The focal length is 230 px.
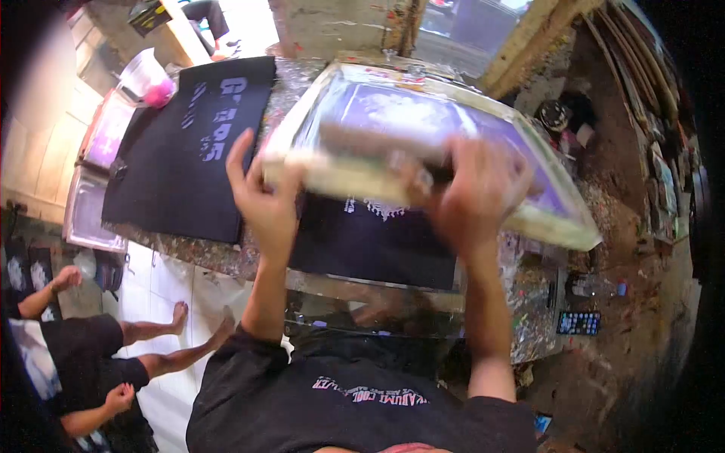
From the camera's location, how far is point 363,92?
45.0 cm

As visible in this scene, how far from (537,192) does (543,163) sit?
0.127 m

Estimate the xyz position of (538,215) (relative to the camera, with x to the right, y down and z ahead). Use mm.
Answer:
(240, -12, 232)

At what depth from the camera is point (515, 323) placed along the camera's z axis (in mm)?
456

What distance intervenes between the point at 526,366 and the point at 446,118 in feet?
2.503

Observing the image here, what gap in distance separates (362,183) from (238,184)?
0.472 feet

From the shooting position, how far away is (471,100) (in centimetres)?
49.3

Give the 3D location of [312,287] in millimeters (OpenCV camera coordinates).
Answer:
(-90, 135, 481)

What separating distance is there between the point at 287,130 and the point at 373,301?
0.383 metres

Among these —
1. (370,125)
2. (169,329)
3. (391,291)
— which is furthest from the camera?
(169,329)

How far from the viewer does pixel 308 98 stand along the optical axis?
32.0cm

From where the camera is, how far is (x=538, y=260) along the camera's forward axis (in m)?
0.486

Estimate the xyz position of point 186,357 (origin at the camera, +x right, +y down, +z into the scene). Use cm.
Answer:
(-62.4, 49.4, 59.0)

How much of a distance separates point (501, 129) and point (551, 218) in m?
0.336

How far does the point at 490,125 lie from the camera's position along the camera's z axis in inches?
17.86

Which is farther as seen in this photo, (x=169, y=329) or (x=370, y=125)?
(x=169, y=329)

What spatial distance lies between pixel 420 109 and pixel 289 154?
0.330 m

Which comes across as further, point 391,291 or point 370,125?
point 391,291

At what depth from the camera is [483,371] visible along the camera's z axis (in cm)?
25.7

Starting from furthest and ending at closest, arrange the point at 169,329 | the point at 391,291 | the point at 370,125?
1. the point at 169,329
2. the point at 391,291
3. the point at 370,125

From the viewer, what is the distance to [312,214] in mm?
497

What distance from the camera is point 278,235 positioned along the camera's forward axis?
10.24 inches
